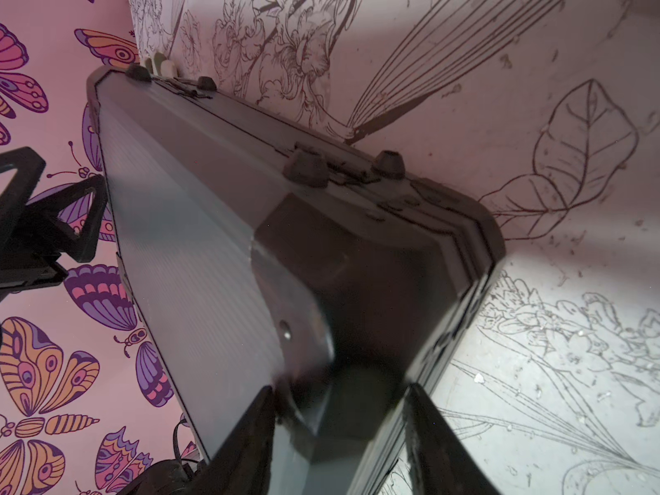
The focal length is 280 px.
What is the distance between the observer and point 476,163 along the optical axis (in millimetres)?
128

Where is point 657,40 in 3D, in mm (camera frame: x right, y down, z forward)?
(104, -61, 84)

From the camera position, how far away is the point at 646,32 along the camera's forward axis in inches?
3.34

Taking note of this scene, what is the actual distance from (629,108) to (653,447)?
0.390 feet

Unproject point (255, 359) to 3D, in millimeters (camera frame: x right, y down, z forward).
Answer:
(-27, 38, 102)

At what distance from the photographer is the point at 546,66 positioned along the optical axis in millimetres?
103

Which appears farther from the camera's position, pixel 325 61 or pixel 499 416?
pixel 325 61

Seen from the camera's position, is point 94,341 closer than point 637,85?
No

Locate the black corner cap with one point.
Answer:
[337,278]

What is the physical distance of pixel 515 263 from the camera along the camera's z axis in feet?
0.409

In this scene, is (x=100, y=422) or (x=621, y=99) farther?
(x=100, y=422)

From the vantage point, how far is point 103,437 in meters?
0.575

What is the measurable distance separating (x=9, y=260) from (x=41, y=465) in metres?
0.509

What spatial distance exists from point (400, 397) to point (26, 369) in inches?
26.58

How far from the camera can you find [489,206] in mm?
128

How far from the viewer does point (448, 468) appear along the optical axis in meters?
0.062

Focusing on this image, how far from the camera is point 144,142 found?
0.155m

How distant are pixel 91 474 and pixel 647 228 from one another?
0.859m
